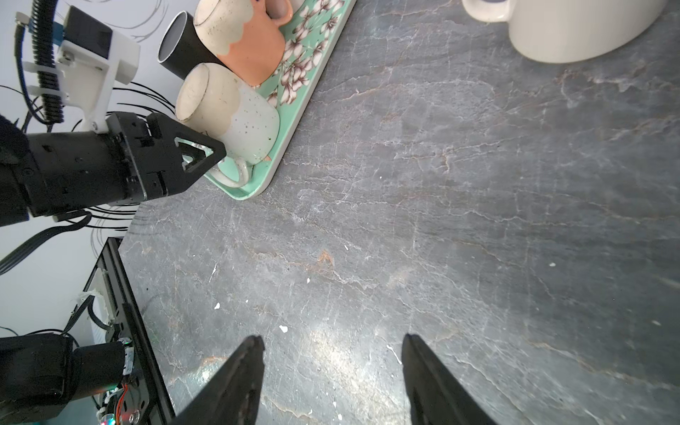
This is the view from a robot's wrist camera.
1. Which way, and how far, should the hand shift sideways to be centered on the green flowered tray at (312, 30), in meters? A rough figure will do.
left: 0.02
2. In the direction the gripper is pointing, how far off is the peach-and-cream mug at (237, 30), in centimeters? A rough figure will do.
30
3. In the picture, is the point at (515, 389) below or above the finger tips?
below
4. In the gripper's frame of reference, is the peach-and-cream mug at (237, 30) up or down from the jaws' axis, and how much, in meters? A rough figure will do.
up: 0.14
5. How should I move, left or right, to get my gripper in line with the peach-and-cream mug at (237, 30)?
left
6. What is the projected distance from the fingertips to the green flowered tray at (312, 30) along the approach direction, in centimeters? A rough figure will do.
34
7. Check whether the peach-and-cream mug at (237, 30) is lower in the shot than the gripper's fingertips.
no
